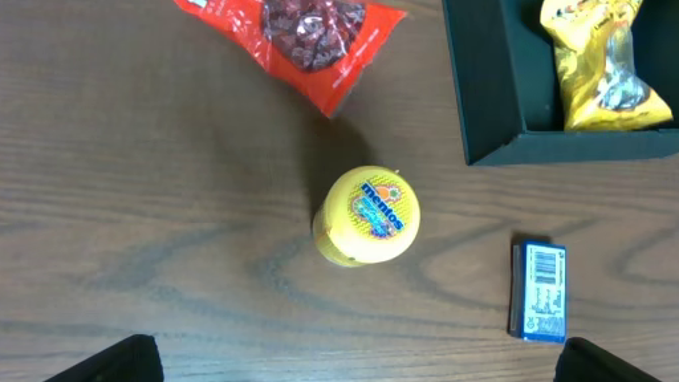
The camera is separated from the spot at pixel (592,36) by 36cm.
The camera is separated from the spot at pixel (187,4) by 33cm.
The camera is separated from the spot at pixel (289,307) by 31cm.
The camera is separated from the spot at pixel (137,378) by 9cm.
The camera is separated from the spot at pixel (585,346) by 8cm.
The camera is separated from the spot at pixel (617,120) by 35cm.
